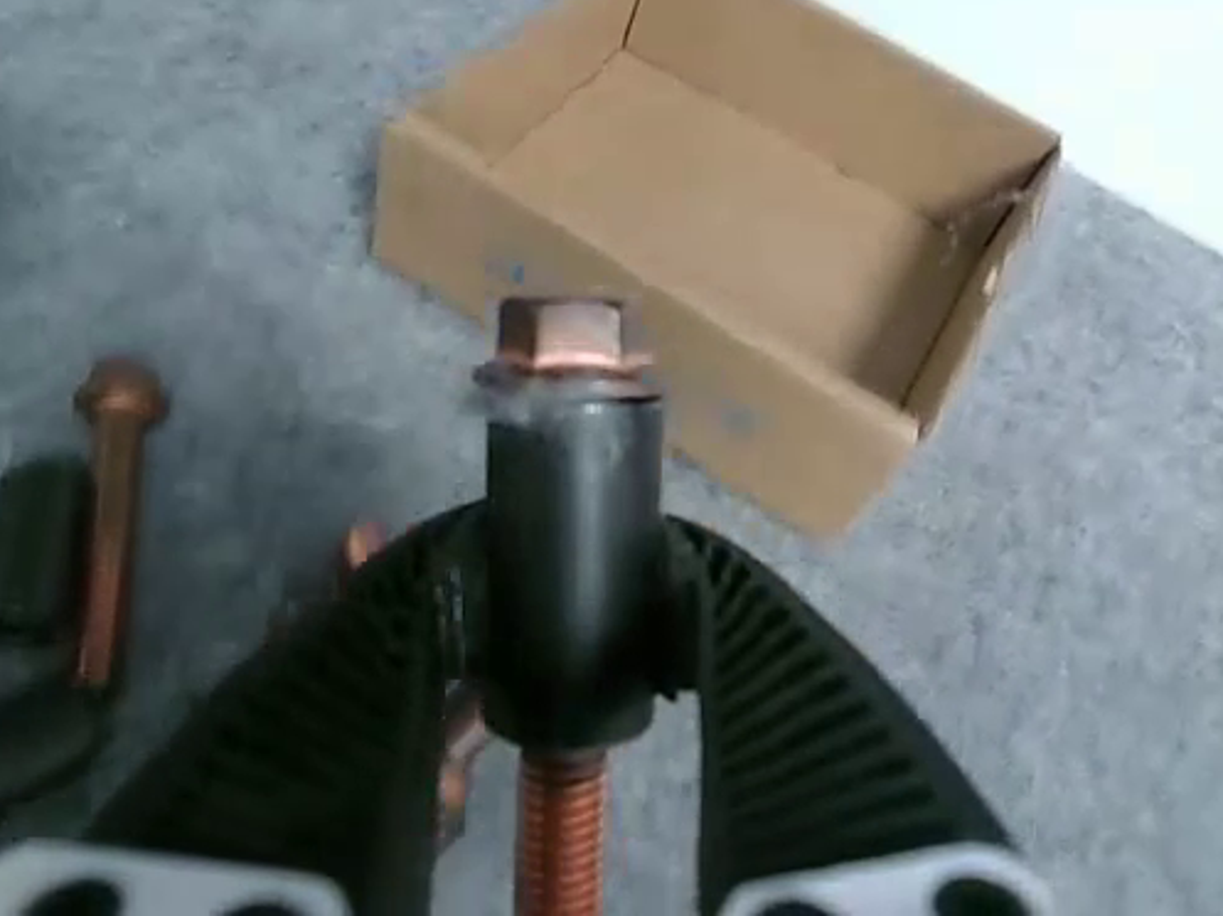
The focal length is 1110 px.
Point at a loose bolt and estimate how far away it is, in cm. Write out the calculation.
Location: (111, 498)
Edge pixels: (118, 678), (120, 358)
Apparent size = √((120 − 118)² + (678 − 358)²) = 320 px
Actual size ≈ 7.3 cm
Depth = focal length × actual size ÷ apparent size = 1110 × 7.3 ÷ 320 = 25.3 cm
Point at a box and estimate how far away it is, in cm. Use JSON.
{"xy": [727, 227], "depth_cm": 36.7}
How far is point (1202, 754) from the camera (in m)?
0.28
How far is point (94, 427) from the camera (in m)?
0.25
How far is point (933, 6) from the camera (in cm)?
44.2
